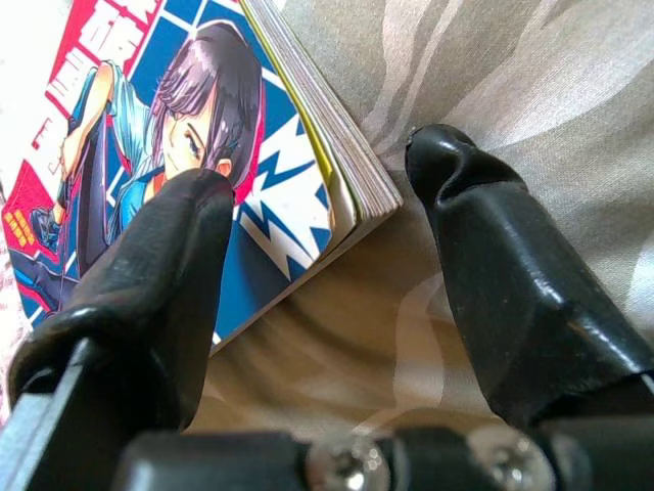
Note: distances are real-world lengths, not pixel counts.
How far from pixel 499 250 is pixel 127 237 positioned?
57mm

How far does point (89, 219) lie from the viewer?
0.157 m

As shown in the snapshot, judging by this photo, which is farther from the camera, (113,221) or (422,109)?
(113,221)

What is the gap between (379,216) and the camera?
0.300ft

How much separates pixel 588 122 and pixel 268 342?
0.106 m

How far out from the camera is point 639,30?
0.077m

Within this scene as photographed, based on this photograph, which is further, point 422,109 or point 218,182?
point 422,109

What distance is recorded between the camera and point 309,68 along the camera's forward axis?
4.26 inches

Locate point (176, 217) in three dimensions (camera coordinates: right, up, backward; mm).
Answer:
(-23, 4, -64)

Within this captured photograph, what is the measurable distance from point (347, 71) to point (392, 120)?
0.062 ft

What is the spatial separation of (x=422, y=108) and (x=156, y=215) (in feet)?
0.229

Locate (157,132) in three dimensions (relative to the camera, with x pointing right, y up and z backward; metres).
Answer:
(-0.055, 0.036, -0.134)

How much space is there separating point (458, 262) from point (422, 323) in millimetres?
33

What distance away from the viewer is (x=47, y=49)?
0.565ft

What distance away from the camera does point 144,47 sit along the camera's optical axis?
0.137 metres

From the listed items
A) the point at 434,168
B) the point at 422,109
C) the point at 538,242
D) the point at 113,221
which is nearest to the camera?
the point at 538,242

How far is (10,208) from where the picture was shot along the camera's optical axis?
0.626ft

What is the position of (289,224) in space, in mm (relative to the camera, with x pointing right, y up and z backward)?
(-8, 4, -94)

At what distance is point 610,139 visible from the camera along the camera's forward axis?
0.080 meters

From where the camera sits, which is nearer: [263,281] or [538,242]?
[538,242]

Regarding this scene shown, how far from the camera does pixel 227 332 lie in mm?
109

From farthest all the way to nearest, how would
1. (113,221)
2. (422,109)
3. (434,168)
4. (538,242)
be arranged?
(113,221) > (422,109) > (434,168) > (538,242)

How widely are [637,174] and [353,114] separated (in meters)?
0.066
